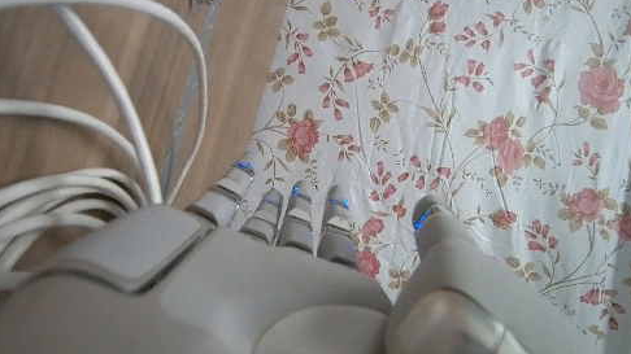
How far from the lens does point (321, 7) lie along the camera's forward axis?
536 millimetres

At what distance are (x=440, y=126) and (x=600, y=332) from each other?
1.548ft

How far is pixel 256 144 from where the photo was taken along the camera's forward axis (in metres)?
0.515

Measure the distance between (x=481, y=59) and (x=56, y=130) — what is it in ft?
2.044

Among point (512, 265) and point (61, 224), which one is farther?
point (512, 265)

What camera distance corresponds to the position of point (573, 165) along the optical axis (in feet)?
1.765

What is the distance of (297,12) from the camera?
53.3cm

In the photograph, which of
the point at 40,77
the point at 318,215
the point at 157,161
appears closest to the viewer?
the point at 40,77

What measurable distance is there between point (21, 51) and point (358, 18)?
0.525 m

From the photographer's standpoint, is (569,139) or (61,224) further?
(569,139)

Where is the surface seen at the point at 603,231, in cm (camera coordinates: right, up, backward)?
(52.3, -9.2, -53.0)

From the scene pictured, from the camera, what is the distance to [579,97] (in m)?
0.545

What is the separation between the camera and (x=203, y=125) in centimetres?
26.6

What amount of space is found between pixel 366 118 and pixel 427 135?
116mm

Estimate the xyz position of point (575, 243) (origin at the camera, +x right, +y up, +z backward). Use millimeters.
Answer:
(474, -112, -530)

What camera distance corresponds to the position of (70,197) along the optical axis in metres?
0.138

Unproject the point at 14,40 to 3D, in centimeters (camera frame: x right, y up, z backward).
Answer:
(-10.5, 4.4, -10.0)

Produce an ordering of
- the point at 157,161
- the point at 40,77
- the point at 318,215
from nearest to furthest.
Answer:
the point at 40,77 < the point at 157,161 < the point at 318,215

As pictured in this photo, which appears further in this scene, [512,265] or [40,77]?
[512,265]

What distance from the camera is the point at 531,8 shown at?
0.555 meters

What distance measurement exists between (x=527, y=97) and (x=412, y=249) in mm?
340

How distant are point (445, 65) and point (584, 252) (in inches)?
15.88

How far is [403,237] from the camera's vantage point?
0.524 meters
